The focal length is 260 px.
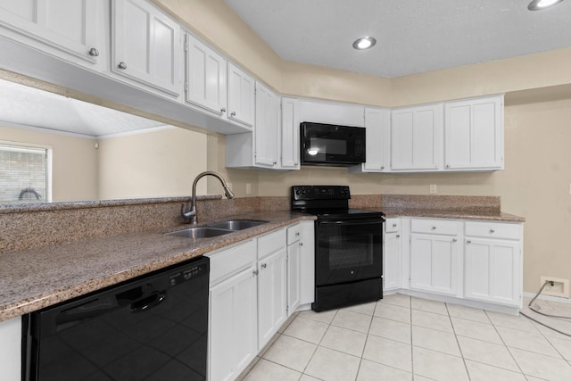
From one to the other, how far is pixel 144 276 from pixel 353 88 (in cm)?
289

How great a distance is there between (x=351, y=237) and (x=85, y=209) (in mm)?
2102

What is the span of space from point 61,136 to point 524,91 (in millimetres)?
4142

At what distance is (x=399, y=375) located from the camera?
1.62 metres

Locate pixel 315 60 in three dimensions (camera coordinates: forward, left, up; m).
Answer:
(2.77, -0.32, 1.41)

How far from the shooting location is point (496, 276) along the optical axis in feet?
7.95

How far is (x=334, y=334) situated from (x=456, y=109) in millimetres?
2665

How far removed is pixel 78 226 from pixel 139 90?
765 mm

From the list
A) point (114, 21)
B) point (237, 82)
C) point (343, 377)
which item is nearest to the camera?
point (114, 21)

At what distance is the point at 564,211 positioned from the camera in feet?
8.86

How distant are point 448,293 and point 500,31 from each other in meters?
2.45

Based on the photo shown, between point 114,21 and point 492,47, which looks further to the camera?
point 492,47

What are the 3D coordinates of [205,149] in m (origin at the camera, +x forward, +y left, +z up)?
(2.44, 0.76, 0.39)

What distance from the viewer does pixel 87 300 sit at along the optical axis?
754mm

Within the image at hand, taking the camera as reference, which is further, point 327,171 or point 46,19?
point 327,171

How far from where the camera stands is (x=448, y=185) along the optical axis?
312 centimetres

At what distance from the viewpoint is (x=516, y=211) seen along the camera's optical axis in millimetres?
2865

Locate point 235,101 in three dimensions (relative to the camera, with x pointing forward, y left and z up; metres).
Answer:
(2.05, 0.40, 0.72)

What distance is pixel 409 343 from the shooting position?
1.94 m

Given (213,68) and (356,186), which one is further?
(356,186)

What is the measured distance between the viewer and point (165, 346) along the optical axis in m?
1.01

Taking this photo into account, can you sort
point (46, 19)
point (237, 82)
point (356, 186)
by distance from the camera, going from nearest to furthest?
point (46, 19) → point (237, 82) → point (356, 186)

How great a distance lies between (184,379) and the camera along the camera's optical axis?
3.59 feet
